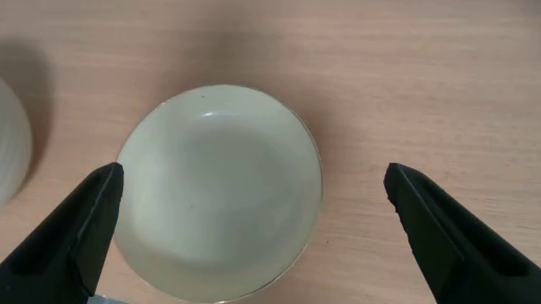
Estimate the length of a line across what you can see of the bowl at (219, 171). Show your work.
Physical span ≈ 14.9 cm
Edges: (214, 302), (223, 85)
Apparent span = √((223 − 214)² + (302 − 85)²) = 217 px
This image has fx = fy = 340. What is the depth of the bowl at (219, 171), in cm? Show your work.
Distance from the camera = focal length × physical span / apparent span = 340 × 14.9 / 217 = 23.3 cm
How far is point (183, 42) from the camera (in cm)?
29.5
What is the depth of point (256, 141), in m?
0.25
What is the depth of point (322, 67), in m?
0.26
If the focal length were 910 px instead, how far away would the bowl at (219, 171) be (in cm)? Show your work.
Distance from the camera = focal length × physical span / apparent span = 910 × 14.9 / 217 = 62.5 cm
